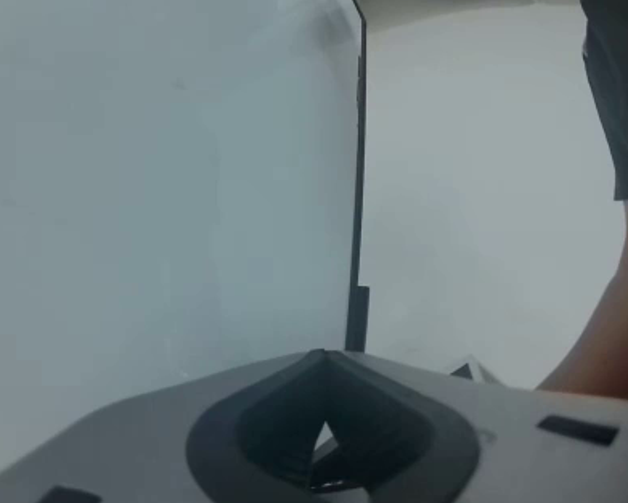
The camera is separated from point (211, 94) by 12.3 cm.
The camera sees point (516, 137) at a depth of 66.1 cm.
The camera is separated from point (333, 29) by 27.0 cm.
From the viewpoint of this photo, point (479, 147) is 73.0 cm away.
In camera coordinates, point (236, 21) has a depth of 13.0 cm.
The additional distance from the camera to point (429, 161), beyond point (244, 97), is 67.2 cm.
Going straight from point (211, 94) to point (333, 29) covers 28.4 cm.
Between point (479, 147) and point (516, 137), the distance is 14.9 cm.
